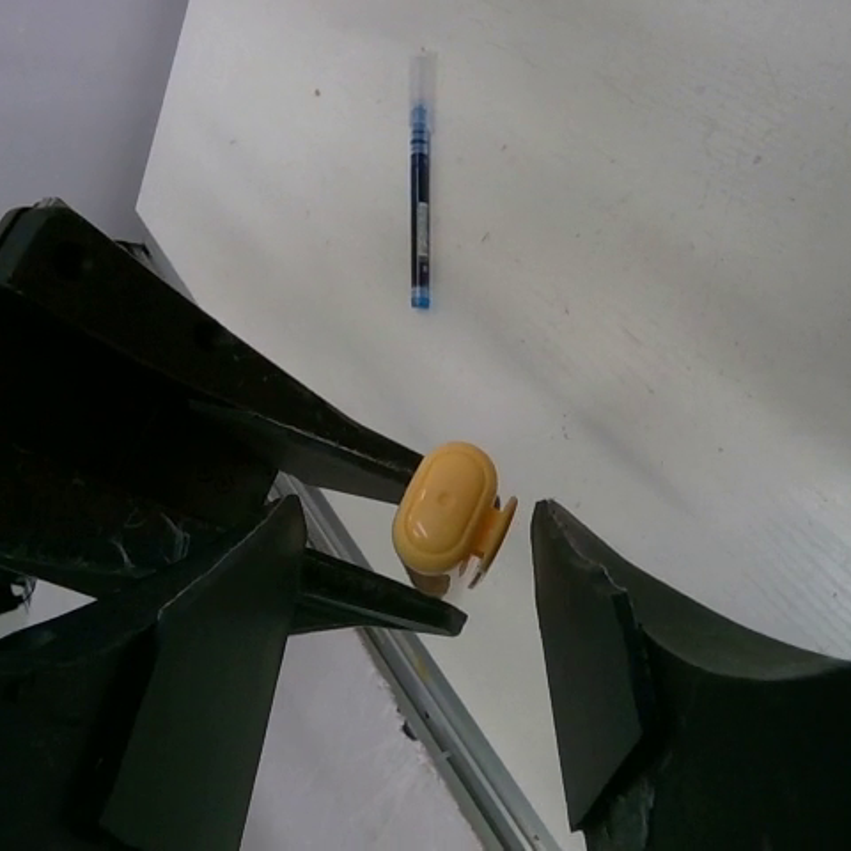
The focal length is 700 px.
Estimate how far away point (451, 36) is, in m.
0.374
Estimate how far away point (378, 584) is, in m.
0.158
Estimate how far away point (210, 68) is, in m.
0.580
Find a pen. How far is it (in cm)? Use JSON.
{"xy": [424, 62], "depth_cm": 39.0}
